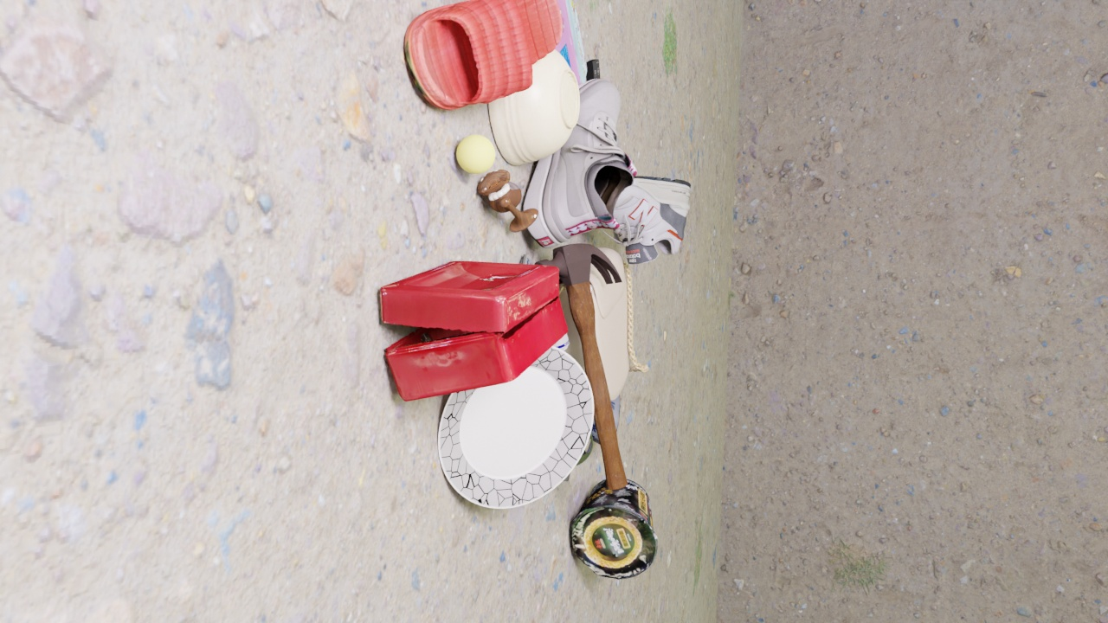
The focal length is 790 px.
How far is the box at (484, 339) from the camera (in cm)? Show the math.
Edges: (382, 321), (565, 321)
Real size parallel to the image plane ≈ 17.2 cm
Size in the image = 565 - 382 = 183 px
Distance = focal length · real size / size in the image = 790 · 17.2 / 183 = 74.3 cm
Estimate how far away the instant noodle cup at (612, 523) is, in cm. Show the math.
Edges: (604, 480), (604, 577)
Real size parallel to the image plane ≈ 15.5 cm
Size in the image = 577 - 480 = 97 px
Distance = focal length · real size / size in the image = 790 · 15.5 / 97 = 126.2 cm
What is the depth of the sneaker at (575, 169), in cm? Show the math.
Edges: (607, 80), (556, 247)
Real size parallel to the image plane ≈ 22.3 cm
Size in the image = √((607 - 556)² + (247 - 80)²) = 175 px
Distance = focal length · real size / size in the image = 790 · 22.3 / 175 = 100.7 cm
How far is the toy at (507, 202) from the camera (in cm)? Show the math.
Edges: (485, 174), (530, 225)
Real size parallel to the image plane ≈ 7.7 cm
Size in the image = √((530 - 485)² + (225 - 174)²) = 68 px
Distance = focal length · real size / size in the image = 790 · 7.7 / 68 = 89.5 cm
